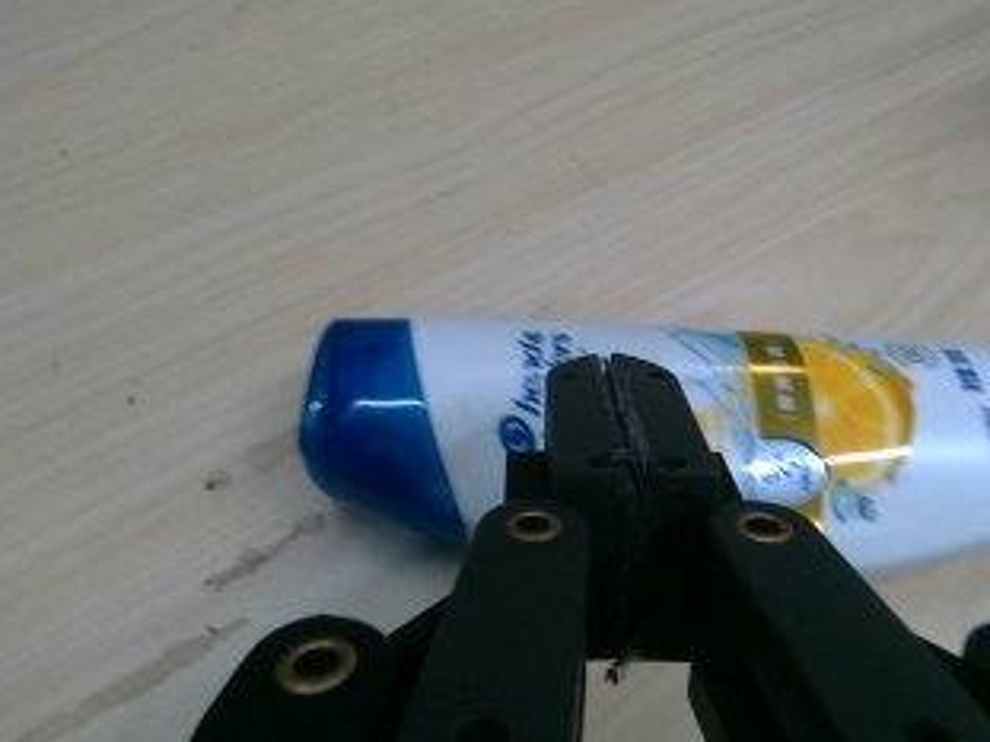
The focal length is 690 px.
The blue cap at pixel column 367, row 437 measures 2.8 cm across.
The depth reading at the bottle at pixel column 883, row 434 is 15.0 cm.
